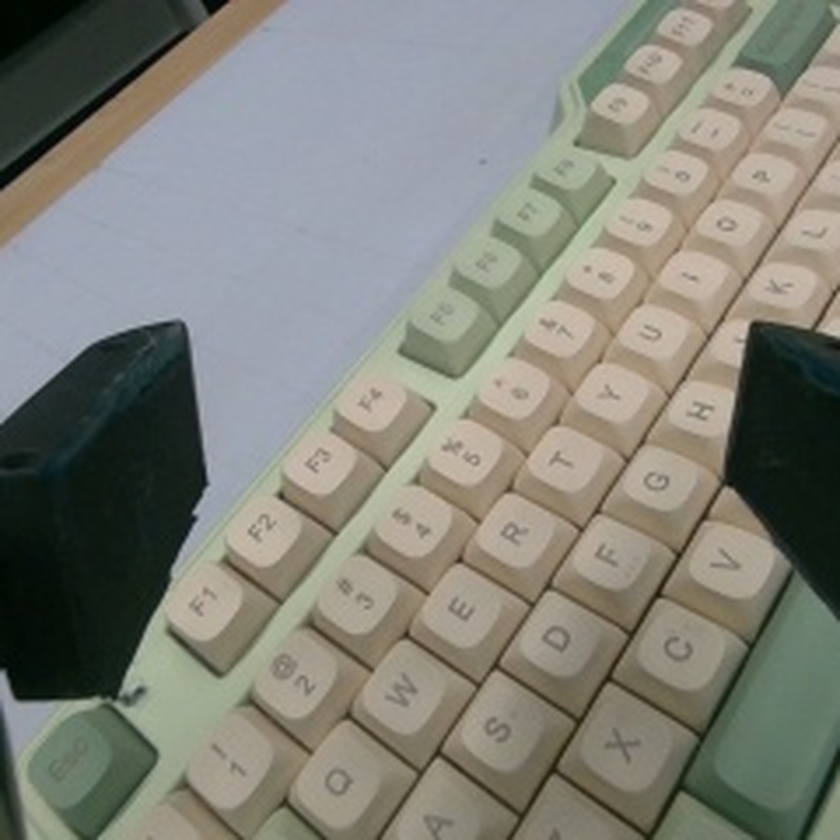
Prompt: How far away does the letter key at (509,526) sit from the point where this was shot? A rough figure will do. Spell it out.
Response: Fifteen centimetres

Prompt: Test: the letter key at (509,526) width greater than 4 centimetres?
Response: No

